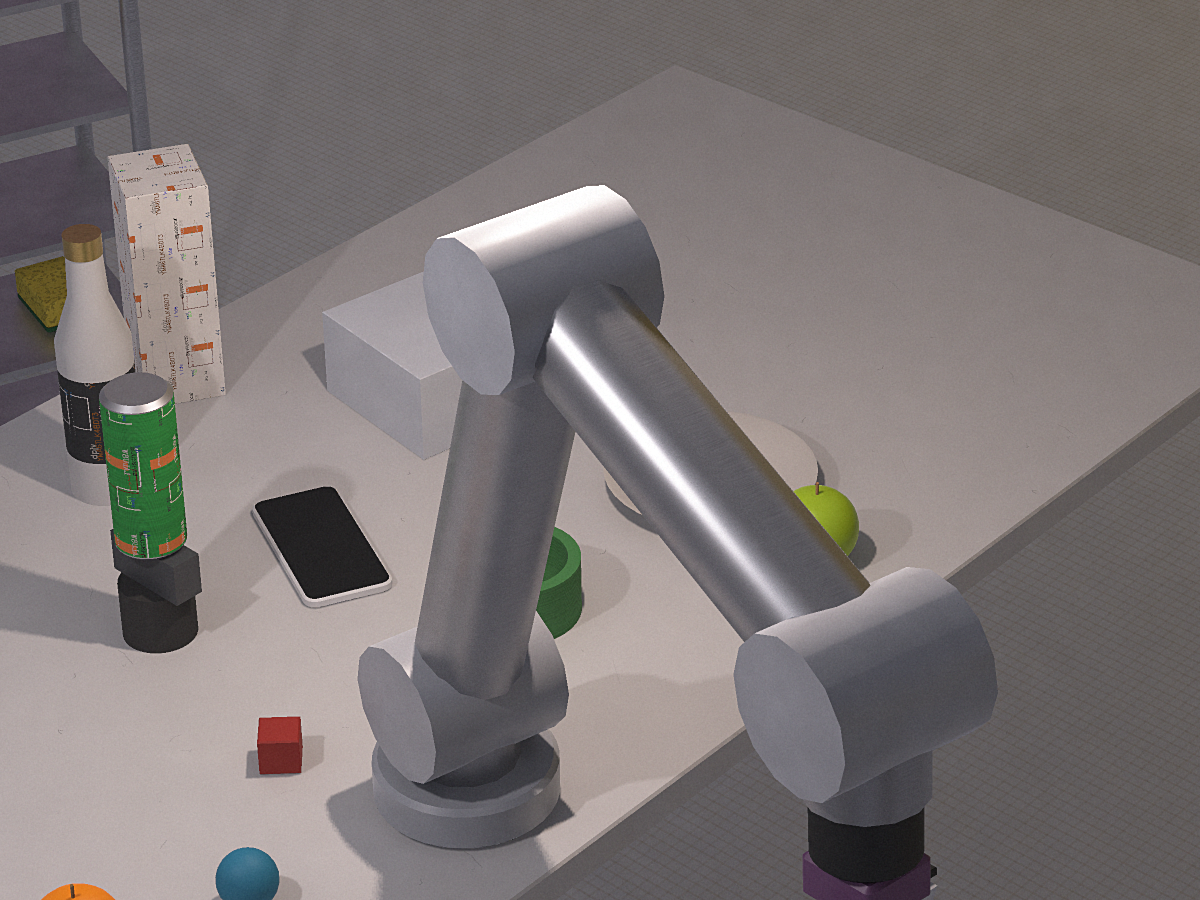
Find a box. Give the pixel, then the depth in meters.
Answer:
(168,268), 2.687 meters

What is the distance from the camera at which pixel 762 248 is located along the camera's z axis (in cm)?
296.4

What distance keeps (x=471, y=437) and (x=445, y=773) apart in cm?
30.3

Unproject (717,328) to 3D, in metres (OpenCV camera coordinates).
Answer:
(0.101, -0.104, 2.850)

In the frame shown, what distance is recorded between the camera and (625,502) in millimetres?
2595

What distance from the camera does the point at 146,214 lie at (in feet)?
8.710

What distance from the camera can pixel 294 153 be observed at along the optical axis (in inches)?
179.94

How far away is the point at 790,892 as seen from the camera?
3.275 metres

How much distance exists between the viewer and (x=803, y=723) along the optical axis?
1812 mm

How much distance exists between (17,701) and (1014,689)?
1421 mm

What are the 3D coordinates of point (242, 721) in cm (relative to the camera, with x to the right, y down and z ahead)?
(-25.8, 19.6, 239.9)

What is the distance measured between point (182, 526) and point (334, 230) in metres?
1.992

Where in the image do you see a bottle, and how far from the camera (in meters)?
(88, 359), 2.558 meters

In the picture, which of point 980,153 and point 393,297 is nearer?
point 393,297

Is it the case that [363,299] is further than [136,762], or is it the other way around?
[363,299]

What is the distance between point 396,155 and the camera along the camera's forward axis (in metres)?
4.563

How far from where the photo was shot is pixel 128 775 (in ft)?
7.707

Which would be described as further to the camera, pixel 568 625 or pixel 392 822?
pixel 568 625

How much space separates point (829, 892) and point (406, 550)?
75.4 cm
